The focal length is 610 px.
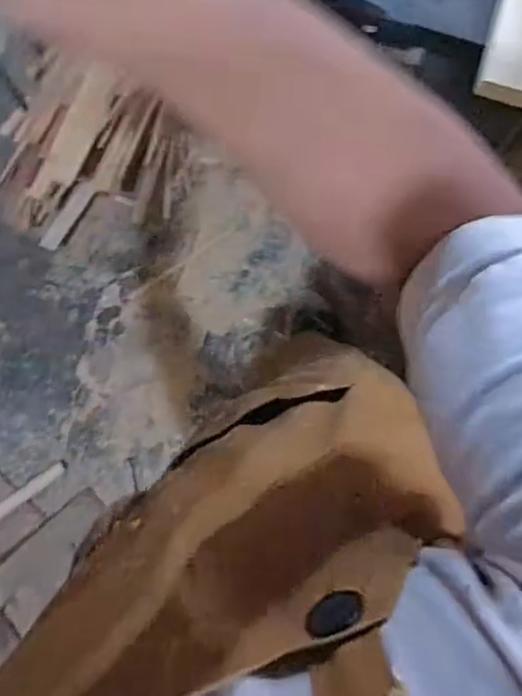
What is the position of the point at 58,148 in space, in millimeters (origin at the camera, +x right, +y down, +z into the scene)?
(-477, -473, 1376)

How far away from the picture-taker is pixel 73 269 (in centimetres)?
151.4

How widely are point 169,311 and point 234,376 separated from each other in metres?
0.226

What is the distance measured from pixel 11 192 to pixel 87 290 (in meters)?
0.308

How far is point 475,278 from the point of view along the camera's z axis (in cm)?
23.4

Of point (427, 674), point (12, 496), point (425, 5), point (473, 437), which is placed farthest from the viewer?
point (12, 496)

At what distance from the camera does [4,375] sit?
151.6 centimetres

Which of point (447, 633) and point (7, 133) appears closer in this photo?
point (447, 633)

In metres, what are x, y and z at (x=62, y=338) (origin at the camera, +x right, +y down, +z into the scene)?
(-0.477, -0.040, 1.518)

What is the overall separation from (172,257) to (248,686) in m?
1.366

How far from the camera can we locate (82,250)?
4.967 ft

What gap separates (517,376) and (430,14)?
2.044 feet

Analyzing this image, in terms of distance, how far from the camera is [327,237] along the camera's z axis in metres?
0.243

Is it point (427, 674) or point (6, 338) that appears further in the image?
point (6, 338)

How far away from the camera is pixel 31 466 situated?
4.858ft

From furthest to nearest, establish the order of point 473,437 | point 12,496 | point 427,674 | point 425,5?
point 12,496 → point 425,5 → point 473,437 → point 427,674

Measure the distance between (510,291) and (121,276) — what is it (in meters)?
1.380

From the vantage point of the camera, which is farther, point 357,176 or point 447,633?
point 357,176

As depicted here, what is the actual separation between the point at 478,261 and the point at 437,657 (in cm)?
12.9

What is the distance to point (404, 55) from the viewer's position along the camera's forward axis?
32.84 inches

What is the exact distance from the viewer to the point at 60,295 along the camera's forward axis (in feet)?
4.957

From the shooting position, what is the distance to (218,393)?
4.974ft

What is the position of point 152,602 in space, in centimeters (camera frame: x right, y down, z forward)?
(-4.9, 10.9, 31.3)
